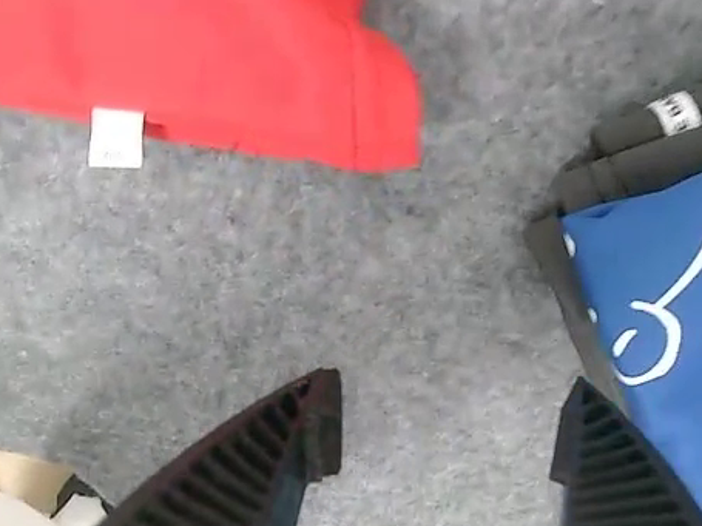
### Width across the white care label seen at (116, 130), please. Reply in plain English.
Somewhere near 1.5 centimeters.

### How far back from the lens is the white care label seen at (116, 130)? Reply in plain English.
Close to 20.3 centimeters.

